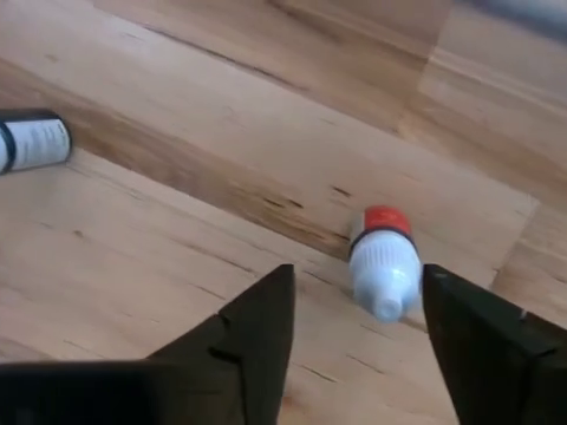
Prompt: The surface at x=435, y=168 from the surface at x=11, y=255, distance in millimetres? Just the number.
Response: 156

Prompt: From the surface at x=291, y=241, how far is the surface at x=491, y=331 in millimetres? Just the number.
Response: 74

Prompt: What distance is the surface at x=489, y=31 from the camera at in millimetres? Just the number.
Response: 99

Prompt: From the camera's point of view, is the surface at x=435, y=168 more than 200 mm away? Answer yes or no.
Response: No.

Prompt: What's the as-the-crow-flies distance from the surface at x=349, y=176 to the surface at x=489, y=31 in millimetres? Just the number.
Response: 56

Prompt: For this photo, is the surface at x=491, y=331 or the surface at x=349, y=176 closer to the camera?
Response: surface at x=491, y=331

